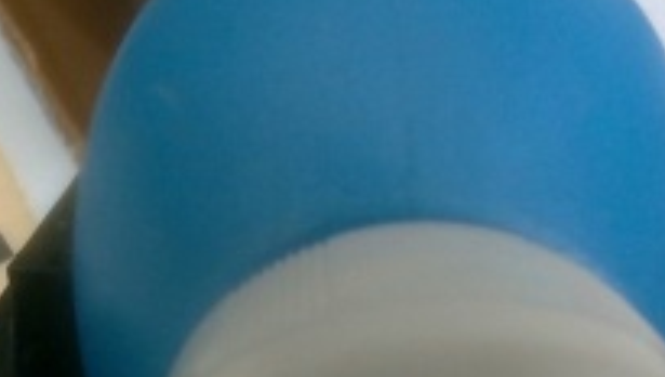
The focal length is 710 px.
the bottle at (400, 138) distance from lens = 7.5 centimetres
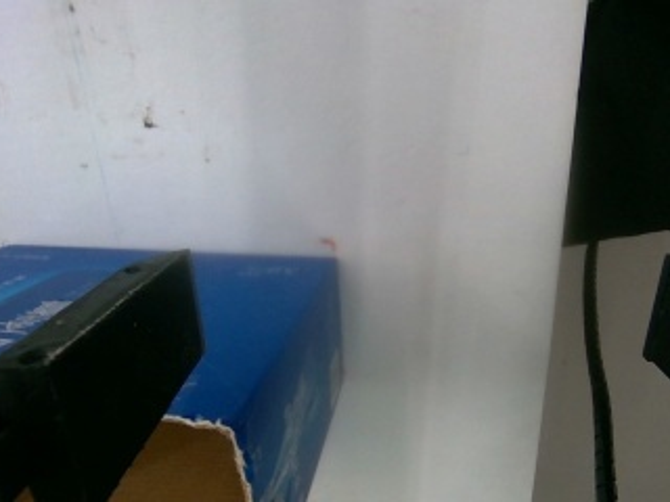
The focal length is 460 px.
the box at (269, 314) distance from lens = 22.8 centimetres
